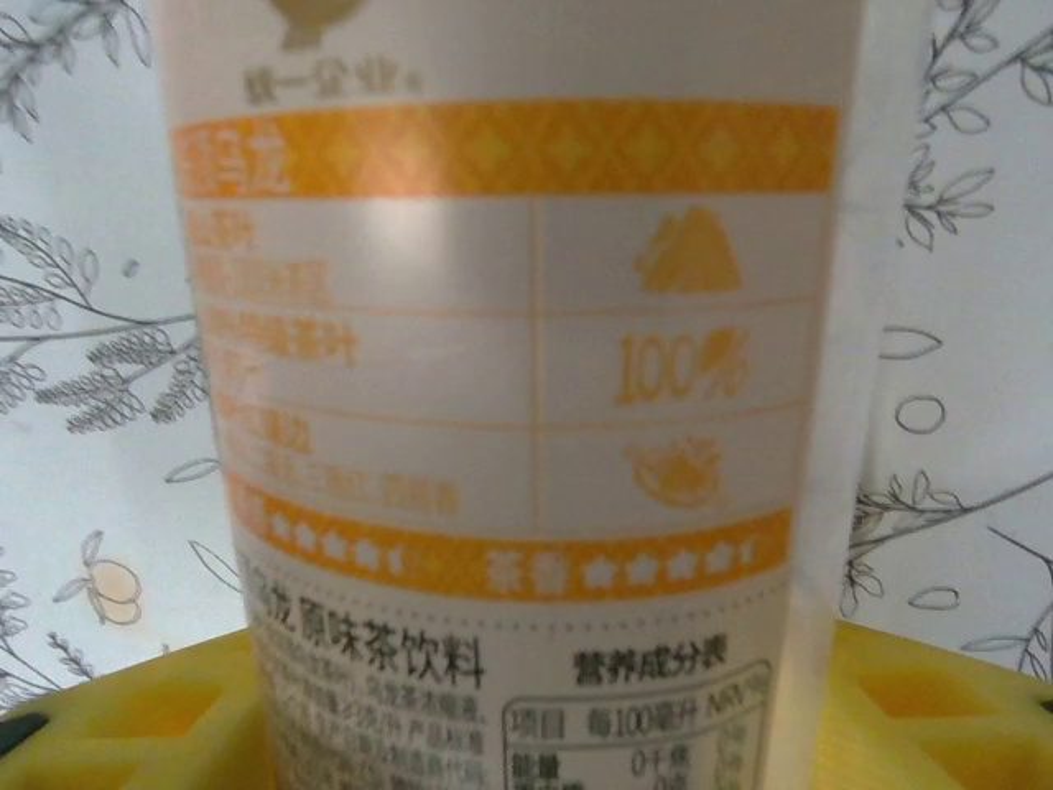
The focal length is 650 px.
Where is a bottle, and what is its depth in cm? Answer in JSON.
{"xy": [510, 242], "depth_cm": 4.3}
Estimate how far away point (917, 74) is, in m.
0.075
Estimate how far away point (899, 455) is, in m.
0.090
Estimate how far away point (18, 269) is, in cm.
9.7
